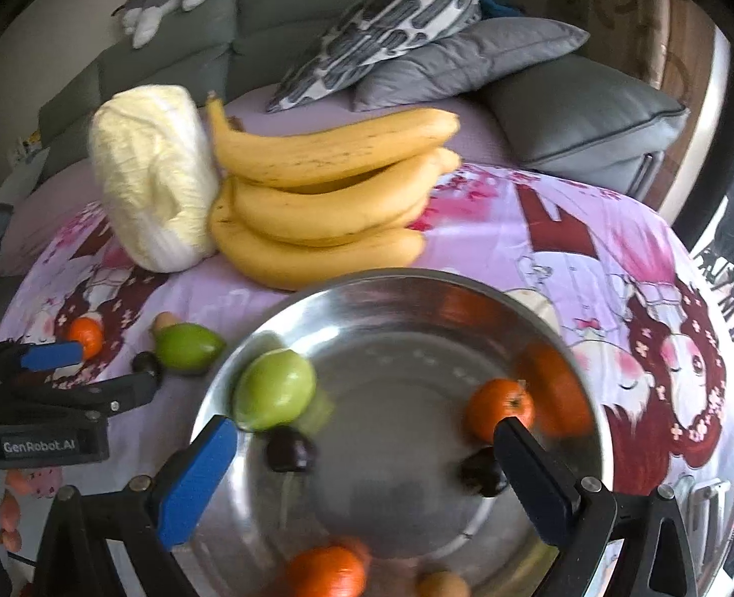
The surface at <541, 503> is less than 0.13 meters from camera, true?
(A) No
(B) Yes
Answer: (B) Yes
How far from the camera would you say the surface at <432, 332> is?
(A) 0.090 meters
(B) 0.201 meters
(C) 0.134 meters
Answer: (B) 0.201 meters
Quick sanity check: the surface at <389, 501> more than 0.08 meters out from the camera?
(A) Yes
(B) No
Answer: (A) Yes
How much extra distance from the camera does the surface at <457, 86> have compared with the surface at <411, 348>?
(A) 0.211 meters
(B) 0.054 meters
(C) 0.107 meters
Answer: (A) 0.211 meters
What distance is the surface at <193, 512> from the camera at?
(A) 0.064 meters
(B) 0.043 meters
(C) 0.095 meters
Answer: (A) 0.064 meters
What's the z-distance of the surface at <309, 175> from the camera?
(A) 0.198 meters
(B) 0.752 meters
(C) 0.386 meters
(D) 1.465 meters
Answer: (A) 0.198 meters
